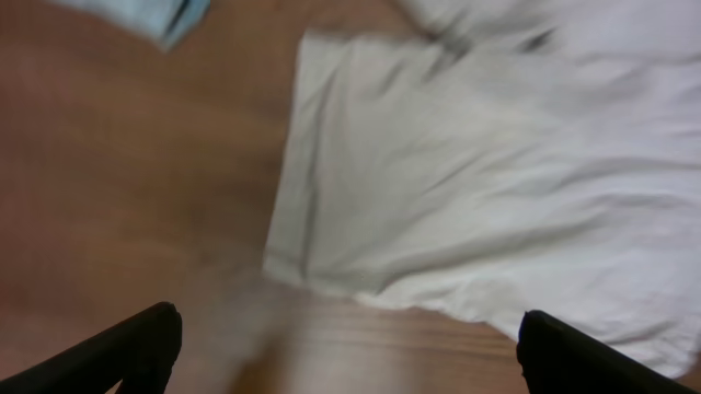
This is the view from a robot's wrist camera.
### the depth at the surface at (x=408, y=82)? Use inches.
roughly 14.7 in

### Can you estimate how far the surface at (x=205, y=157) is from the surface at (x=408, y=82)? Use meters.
roughly 0.229 m

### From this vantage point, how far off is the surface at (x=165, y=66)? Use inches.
roughly 14.4 in

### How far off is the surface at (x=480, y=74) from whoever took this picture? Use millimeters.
roughly 373 mm

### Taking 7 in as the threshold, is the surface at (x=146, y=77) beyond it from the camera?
yes

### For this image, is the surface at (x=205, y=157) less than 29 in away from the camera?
yes

